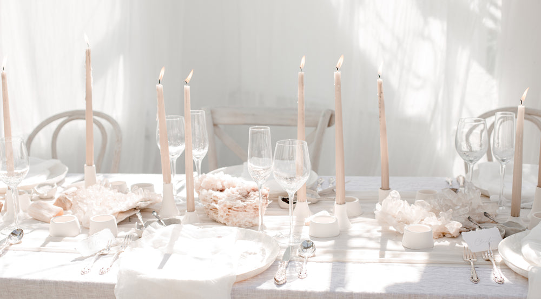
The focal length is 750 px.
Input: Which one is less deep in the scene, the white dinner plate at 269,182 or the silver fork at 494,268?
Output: the silver fork
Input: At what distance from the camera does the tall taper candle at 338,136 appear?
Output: 5.6 ft
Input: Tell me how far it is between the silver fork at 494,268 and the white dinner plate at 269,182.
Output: 2.3 ft
